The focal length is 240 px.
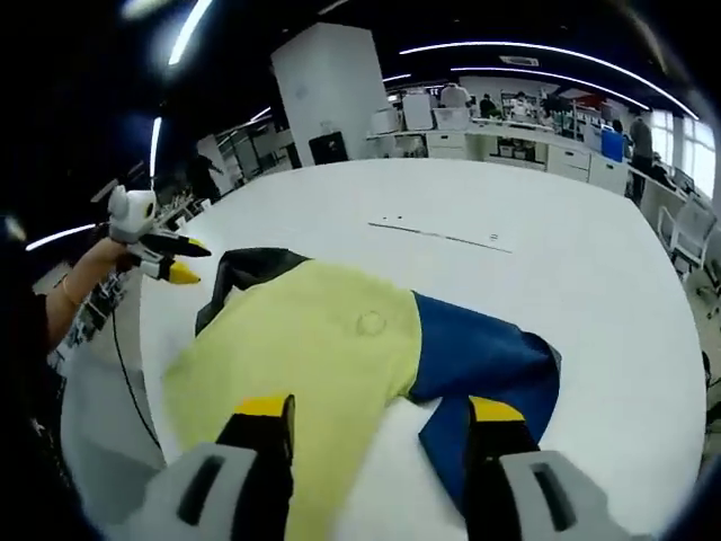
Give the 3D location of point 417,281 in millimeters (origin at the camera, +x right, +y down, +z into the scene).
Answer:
(62, -10, 330)

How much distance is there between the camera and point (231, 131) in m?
4.230

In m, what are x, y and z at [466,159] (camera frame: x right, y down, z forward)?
(0.865, -1.191, 1.845)

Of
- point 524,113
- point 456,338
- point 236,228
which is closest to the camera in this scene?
point 456,338

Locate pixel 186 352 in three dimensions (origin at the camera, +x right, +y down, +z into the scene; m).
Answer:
(-0.318, 0.109, 0.301)

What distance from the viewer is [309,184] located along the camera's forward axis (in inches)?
36.66

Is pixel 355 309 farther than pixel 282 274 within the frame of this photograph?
No

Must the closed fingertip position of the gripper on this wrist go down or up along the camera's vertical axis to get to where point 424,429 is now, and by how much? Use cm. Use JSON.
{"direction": "down", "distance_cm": 6.6}

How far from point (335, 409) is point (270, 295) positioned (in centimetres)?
22.8

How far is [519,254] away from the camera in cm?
33.1

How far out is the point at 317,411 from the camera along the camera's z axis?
20.8cm

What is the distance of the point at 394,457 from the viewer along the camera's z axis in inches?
6.62

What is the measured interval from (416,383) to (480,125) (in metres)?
2.829

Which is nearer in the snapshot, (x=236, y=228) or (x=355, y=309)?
(x=355, y=309)

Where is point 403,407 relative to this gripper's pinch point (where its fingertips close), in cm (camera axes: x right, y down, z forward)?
(1.7, 5.7, 7.5)

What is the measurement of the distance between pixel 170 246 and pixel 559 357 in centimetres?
52.7

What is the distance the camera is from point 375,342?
25.8 centimetres

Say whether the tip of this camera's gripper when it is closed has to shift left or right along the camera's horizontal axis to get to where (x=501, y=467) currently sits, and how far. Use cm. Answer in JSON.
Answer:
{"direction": "right", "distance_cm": 2.8}

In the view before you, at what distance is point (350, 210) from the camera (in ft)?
1.905

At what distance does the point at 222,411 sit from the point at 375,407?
0.625 feet

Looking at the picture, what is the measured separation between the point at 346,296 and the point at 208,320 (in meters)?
0.262

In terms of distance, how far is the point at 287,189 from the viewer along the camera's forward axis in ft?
3.123

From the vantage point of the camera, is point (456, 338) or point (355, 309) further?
point (355, 309)

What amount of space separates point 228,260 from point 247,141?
20.716ft

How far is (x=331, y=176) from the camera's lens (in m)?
0.951

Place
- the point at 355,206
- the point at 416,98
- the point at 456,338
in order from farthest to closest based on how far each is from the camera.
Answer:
the point at 416,98, the point at 355,206, the point at 456,338

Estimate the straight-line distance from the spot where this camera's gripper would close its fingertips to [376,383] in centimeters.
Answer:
9.8
